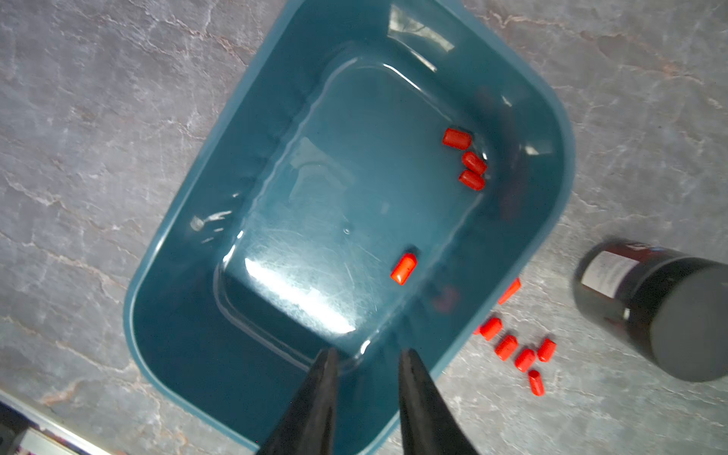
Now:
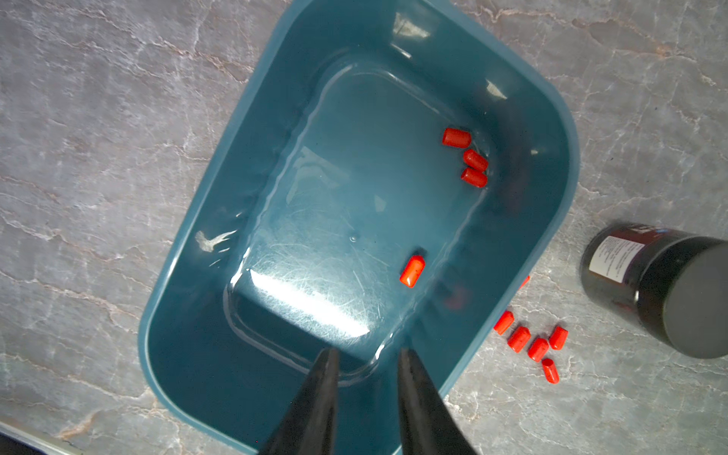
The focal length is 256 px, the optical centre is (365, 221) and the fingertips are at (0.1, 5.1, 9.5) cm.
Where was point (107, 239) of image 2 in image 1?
[105, 210]
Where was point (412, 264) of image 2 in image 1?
[404, 261]
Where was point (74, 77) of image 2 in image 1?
[86, 48]
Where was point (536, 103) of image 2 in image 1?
[538, 110]
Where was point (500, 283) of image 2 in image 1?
[487, 286]
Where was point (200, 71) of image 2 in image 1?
[209, 52]
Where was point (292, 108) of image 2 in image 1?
[296, 95]
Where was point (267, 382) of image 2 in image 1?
[249, 365]
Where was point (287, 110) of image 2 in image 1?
[290, 97]
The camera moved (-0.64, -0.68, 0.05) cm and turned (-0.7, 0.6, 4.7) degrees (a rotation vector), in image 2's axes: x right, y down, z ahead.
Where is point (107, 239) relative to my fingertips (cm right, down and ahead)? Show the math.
In image 1: (105, 210)
Lens distortion: small, but non-square pixels can throw off triangulation
Depth by eye ≈ 19.1 cm
Right of the camera ≈ -19.4 cm
Down from the camera ≈ 1.3 cm
From the fingertips = (right, down, depth) − fingertips = (-19.4, 1.3, 19.1) − (0.1, 5.1, 9.5) = (-19.5, -3.8, 9.6) cm
Is that point where the fingertips would close? no
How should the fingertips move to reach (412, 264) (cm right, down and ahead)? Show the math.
In image 1: (404, 261)
Lens distortion: small
Corrected for the turn = (404, 261) rotated by (0.7, -0.6, -4.7) degrees = (404, 255)
Disparity in y = 255 − 264 = -9 px, too small to triangulate
Depth by eye ≈ 19.5 cm
Right of the camera ≈ 3.5 cm
Down from the camera ≈ 3.1 cm
From the fingertips = (right, down, depth) − fingertips = (3.5, 3.1, 19.5) − (0.1, 5.1, 9.5) = (3.4, -2.0, 10.0) cm
Is that point where the fingertips would close? no
